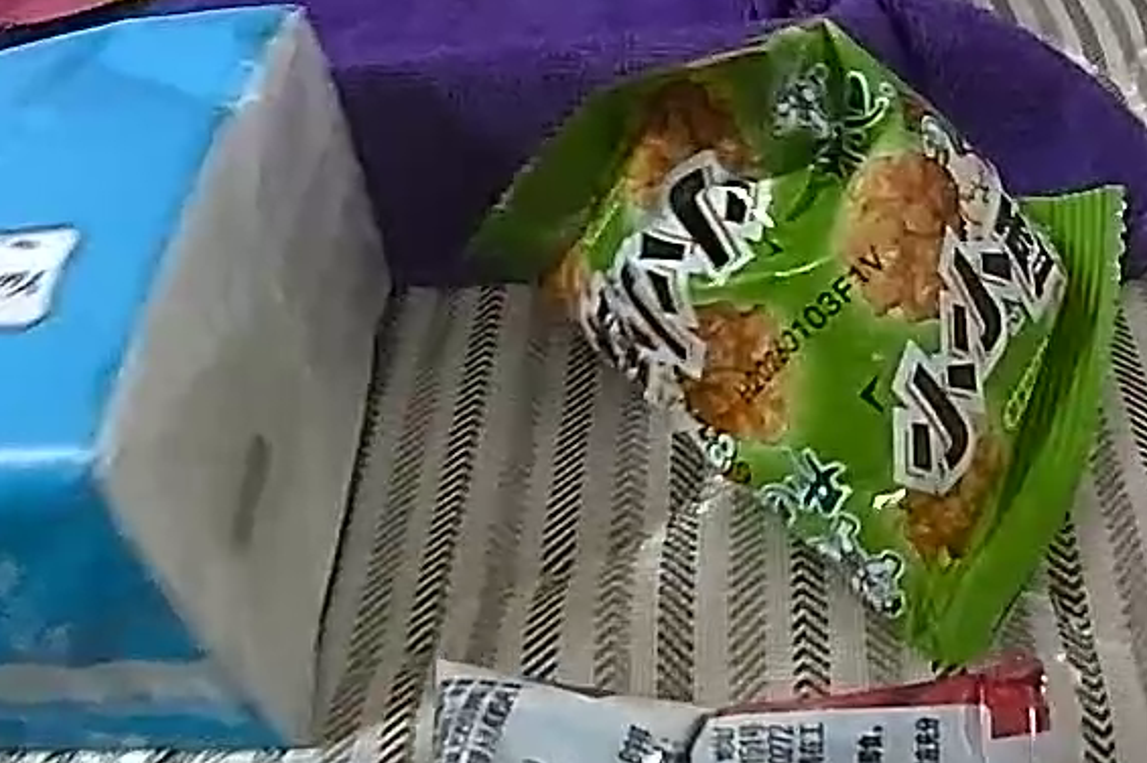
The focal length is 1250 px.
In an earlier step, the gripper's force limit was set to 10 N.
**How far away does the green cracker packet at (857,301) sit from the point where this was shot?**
135 millimetres

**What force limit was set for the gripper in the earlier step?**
10 N

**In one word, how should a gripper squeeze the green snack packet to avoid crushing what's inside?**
Gently

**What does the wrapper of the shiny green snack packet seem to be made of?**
Thin plastic film

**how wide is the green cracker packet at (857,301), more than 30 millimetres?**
yes

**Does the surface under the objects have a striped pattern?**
Yes, it does

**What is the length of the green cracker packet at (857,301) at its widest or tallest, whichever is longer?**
71 millimetres

